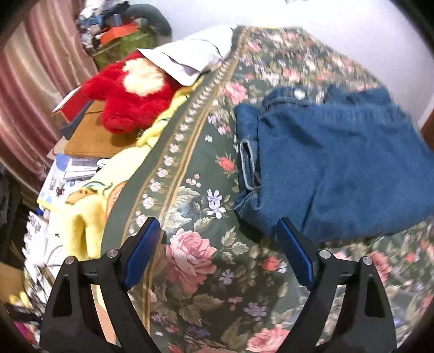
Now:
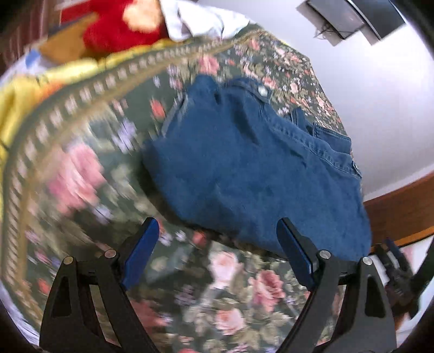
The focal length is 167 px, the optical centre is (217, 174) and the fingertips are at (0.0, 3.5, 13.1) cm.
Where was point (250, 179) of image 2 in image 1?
[332, 184]
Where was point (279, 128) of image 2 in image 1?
[329, 118]
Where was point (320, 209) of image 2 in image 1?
[395, 174]
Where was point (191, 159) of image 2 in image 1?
[286, 200]
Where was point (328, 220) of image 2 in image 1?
[405, 181]
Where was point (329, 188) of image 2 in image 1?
[392, 147]
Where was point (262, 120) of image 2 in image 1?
[314, 120]
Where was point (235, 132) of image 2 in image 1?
[302, 148]
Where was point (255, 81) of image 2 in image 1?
[287, 88]
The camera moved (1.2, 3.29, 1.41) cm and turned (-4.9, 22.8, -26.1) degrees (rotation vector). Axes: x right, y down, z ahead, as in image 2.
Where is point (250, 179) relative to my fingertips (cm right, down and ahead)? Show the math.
In image 1: (332, 184)
Lens distortion: too large to triangulate
Estimated depth ≈ 18.3 cm
Right of the camera = (x - centre x) × depth / focal length = (250 - 217) × 18.3 / 167 = 3.6 cm
Down from the camera = (y - centre y) × depth / focal length = (179 - 174) × 18.3 / 167 = 0.5 cm
Offset = (right, down, depth) - fingertips = (3.6, 0.5, 18.3) - (0.0, 3.5, 13.1) = (3.6, -3.0, 5.2) cm
Is that point where the fingertips would close? no
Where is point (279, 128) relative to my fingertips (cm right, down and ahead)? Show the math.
In image 1: (329, 118)
Lens distortion: too large to triangulate
Estimated depth ≈ 25.7 cm
Right of the camera ≈ 10.4 cm
Down from the camera ≈ -7.8 cm
Offset = (right, down, depth) - fingertips = (10.4, -7.8, 25.7) - (0.0, 3.5, 13.1) = (10.4, -11.3, 12.6) cm
Is that point where the fingertips would close? no
